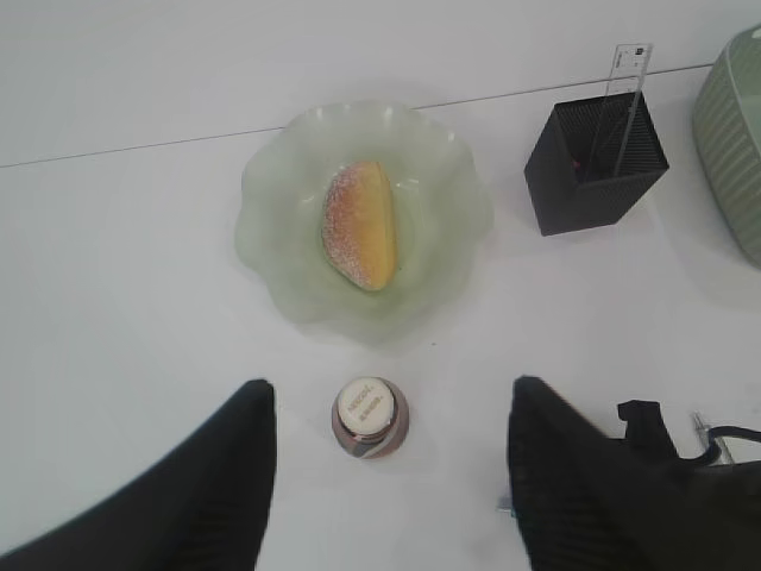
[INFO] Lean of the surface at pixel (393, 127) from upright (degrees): 44°
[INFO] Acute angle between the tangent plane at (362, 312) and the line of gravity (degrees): 53°
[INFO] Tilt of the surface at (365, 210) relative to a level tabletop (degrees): 13°
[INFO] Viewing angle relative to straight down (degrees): 17°
